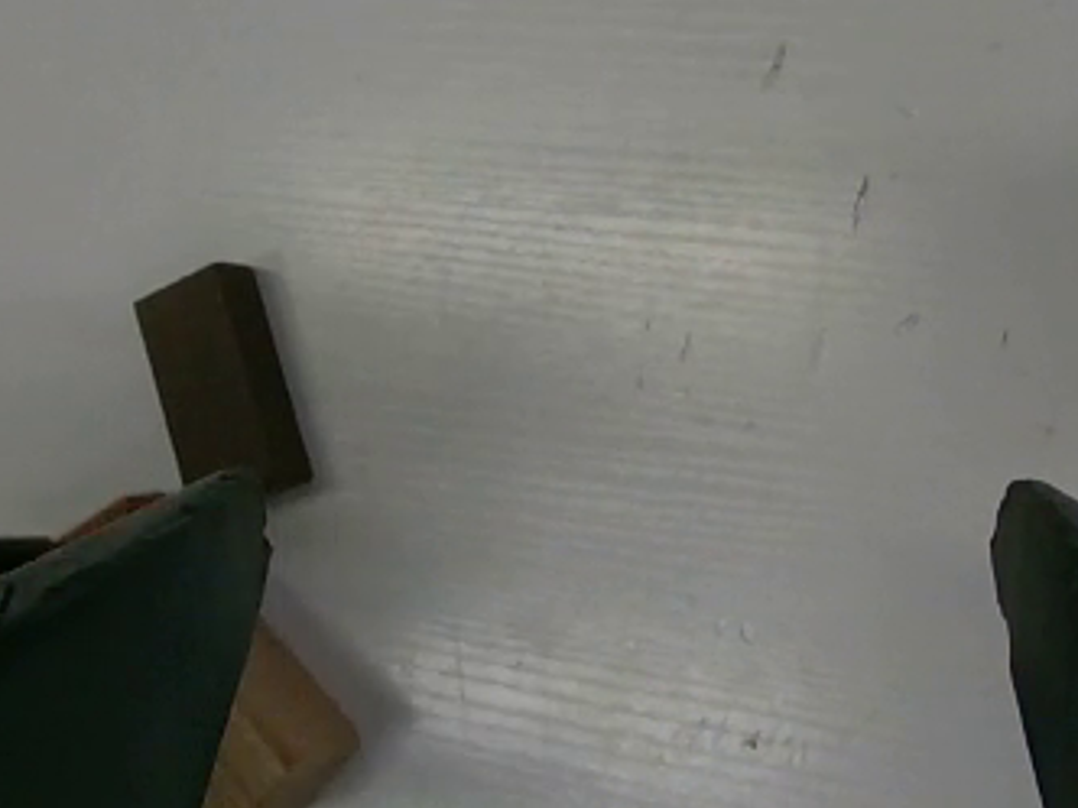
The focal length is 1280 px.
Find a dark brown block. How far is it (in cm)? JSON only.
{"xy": [209, 345], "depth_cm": 32.3}
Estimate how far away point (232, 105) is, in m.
0.340
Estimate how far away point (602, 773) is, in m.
0.296
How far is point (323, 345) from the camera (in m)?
0.327
